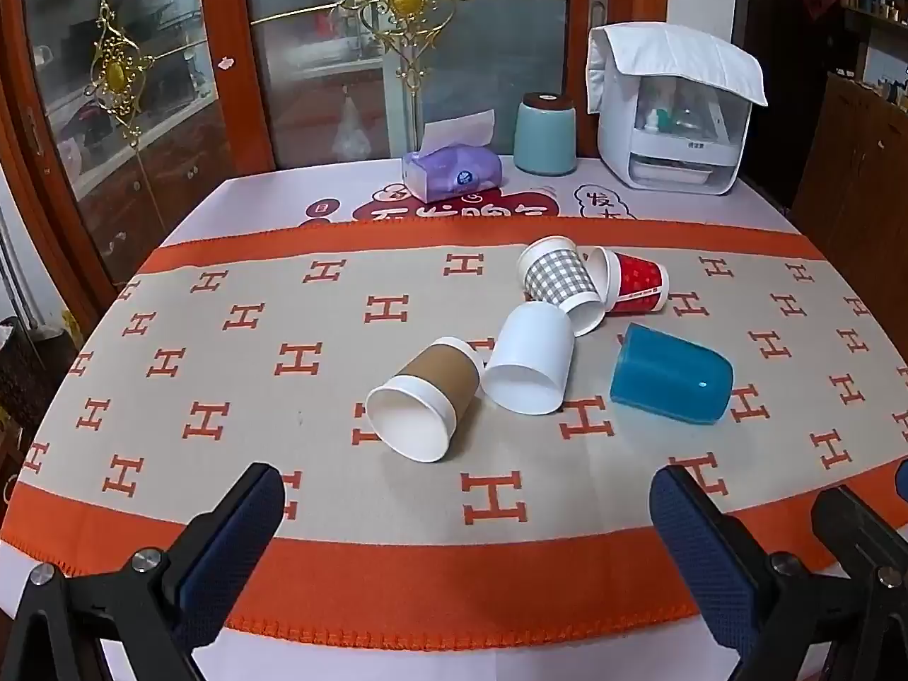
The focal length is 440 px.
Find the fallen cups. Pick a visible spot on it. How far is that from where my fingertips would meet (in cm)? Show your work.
Where the fingertips would meet: pixel (461, 459), depth ≈ 13.1 cm
Fallen cups: pixel (527, 361), depth ≈ 33.2 cm
Ahead = object depth - fingertip depth = 33.2 - 13.1 = 20.1 cm
Right of the fingertips ≈ 5.0 cm
Down from the fingertips ≈ -2.3 cm
Distance = √(ahead² + right² + down²) = √(20.1² + 5.0² + (-2.3)²) = 20.8 cm
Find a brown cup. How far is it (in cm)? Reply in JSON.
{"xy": [425, 397], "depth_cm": 29.6}
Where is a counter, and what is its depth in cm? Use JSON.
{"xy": [251, 361], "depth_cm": 41.4}
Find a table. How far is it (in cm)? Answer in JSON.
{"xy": [817, 375], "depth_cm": 37.8}
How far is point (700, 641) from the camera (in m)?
0.22
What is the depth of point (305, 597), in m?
0.25
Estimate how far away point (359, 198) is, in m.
0.67
